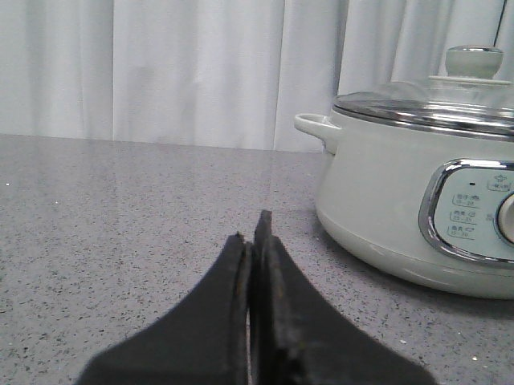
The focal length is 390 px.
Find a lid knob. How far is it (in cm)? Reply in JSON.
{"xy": [467, 60], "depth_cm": 34.9}
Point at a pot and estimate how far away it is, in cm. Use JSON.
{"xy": [414, 196], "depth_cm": 29.3}
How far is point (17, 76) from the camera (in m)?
0.74
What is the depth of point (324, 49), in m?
0.75
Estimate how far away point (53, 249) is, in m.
0.35
